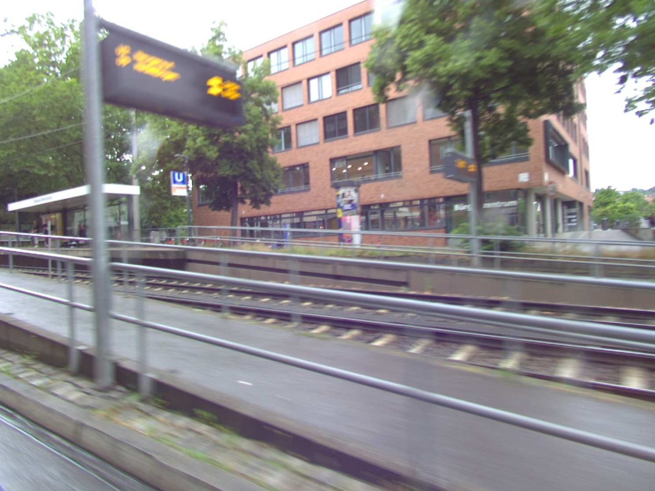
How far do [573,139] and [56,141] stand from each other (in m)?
41.6

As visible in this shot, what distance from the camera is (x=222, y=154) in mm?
24626

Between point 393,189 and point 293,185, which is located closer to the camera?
point 393,189

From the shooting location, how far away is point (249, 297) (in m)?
11.4

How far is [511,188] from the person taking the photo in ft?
87.1

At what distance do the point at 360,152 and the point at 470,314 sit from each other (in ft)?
82.3

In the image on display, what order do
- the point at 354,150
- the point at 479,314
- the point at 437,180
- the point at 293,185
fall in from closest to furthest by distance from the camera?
the point at 479,314 → the point at 437,180 → the point at 354,150 → the point at 293,185

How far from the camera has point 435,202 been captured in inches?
1156

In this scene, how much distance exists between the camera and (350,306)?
984cm

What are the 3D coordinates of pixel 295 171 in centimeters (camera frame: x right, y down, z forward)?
(-281, -625, 3829)

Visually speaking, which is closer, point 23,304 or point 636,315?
point 23,304

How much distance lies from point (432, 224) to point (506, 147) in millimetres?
16403

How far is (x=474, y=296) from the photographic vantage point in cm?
1061

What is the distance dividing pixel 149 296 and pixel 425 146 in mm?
21912

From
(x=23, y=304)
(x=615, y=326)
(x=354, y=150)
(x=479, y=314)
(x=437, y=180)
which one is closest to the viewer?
(x=23, y=304)

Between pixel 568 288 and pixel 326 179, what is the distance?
25448 mm

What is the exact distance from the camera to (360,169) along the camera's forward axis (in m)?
39.2

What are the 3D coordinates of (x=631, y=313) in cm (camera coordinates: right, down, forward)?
(551, 119, 824)

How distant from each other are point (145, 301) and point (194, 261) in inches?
227

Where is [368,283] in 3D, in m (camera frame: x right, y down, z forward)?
(1.16, 1.06, 12.62)

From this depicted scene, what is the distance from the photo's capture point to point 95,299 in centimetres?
684

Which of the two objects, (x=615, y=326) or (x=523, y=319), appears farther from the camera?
(x=523, y=319)

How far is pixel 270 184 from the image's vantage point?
28.7 meters
